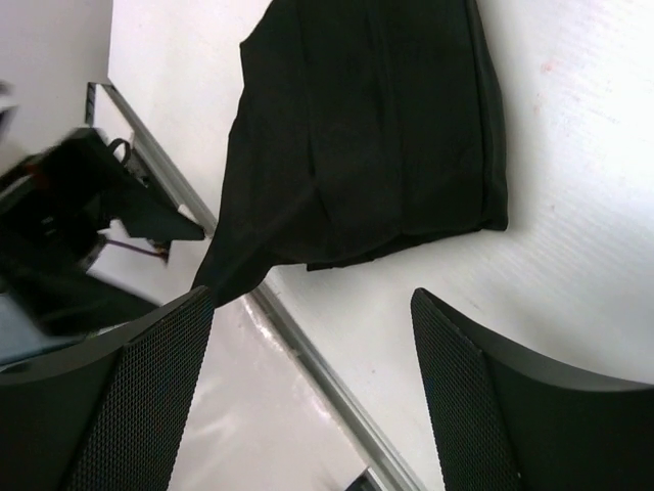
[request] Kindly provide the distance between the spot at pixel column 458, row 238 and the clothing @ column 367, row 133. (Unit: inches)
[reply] ~3.9 inches
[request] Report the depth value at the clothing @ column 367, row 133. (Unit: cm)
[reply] ~23.0 centimeters
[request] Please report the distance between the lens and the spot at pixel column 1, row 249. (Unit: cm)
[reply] ~23.5 centimeters
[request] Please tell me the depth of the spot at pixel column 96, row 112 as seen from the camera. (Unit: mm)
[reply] ~778 millimeters
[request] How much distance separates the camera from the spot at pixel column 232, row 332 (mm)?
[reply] ~509 millimeters
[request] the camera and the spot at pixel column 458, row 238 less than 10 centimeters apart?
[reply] nope
